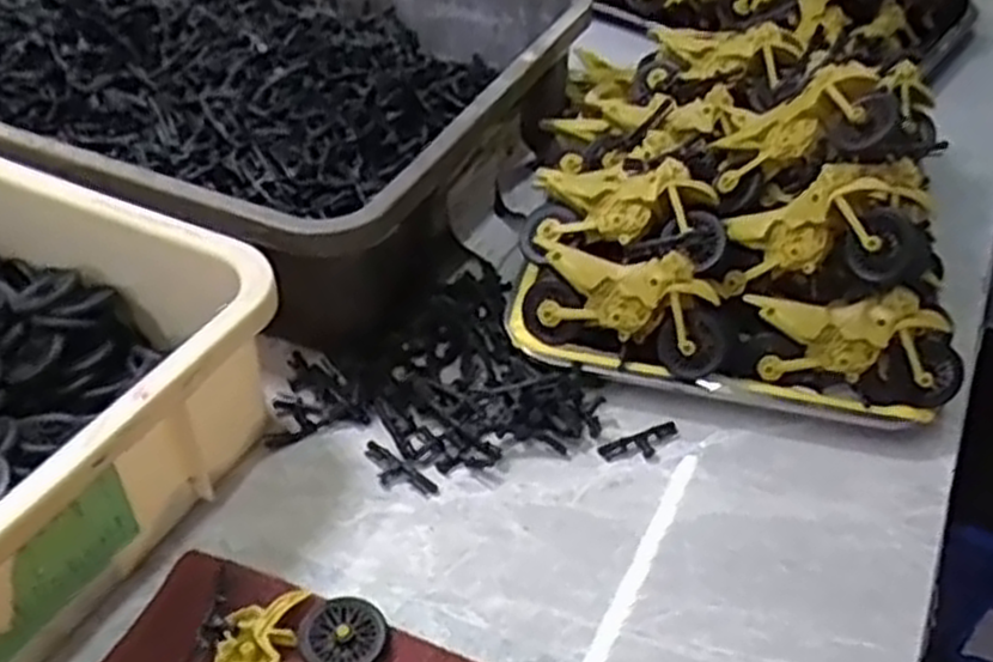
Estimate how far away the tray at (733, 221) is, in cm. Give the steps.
Opposite edges: (507, 317), (950, 320)
Real size ≈ 28.3 cm
Apparent size = √((950 - 507)² + (320 - 317)²) = 443 px
Focal length ≈ 940 px
Depth = focal length · real size / apparent size = 940 · 28.3 / 443 = 60.0 cm
